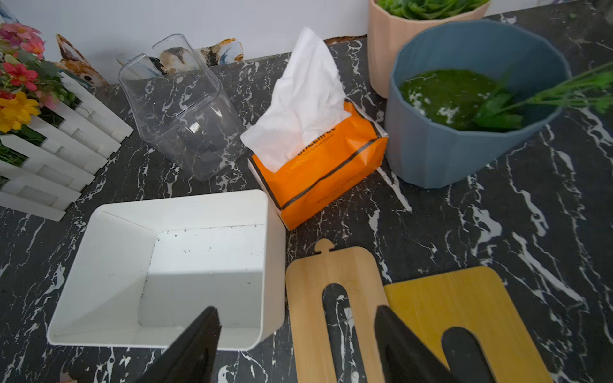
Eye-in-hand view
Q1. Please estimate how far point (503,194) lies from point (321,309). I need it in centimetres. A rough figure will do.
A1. 26 cm

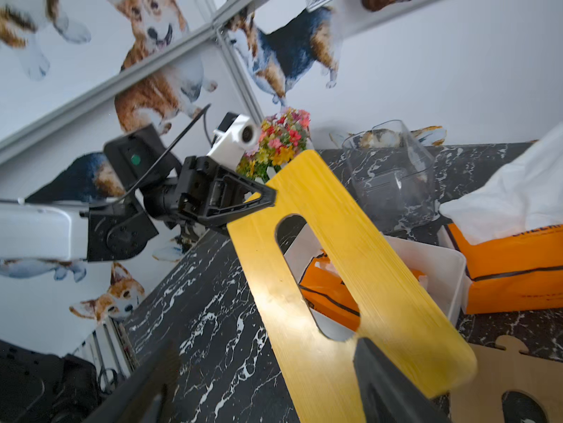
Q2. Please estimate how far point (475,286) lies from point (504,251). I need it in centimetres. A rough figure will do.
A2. 5 cm

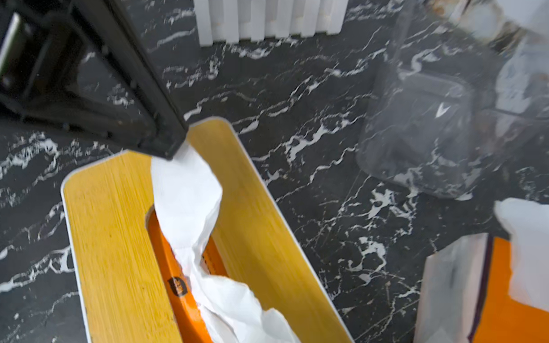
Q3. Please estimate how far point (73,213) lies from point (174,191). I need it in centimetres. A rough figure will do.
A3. 8 cm

